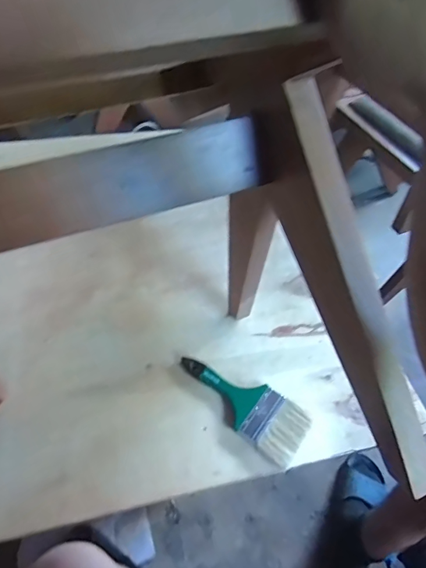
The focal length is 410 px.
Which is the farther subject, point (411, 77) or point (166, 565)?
point (166, 565)

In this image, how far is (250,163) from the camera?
18.50 inches

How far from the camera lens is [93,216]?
438mm

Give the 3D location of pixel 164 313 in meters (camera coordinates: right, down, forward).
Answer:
(-0.093, 0.056, 0.788)

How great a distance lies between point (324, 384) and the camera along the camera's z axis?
72.7 centimetres

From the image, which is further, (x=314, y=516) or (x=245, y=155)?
(x=314, y=516)

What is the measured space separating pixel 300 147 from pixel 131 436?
0.512 meters

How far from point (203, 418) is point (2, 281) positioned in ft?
1.832

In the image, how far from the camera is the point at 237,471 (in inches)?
24.94

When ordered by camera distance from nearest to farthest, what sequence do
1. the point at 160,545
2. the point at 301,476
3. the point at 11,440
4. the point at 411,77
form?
1. the point at 411,77
2. the point at 11,440
3. the point at 160,545
4. the point at 301,476

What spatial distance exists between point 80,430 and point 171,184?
0.443m

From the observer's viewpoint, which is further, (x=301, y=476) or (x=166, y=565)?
(x=301, y=476)

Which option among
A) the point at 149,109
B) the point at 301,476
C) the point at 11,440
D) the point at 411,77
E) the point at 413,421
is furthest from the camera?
the point at 149,109

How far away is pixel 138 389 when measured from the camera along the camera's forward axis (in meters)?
0.719

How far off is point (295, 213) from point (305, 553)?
0.782 meters

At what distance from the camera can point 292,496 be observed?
3.208 ft

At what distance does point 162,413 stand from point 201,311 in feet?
0.680

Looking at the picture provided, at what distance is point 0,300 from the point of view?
92.4 cm

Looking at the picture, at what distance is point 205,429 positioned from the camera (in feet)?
2.217

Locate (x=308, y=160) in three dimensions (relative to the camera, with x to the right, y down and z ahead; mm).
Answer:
(92, -118, 398)

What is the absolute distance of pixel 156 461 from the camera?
646 mm

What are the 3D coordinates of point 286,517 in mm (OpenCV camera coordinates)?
(167, 532, 944)

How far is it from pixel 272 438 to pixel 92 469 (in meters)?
0.281
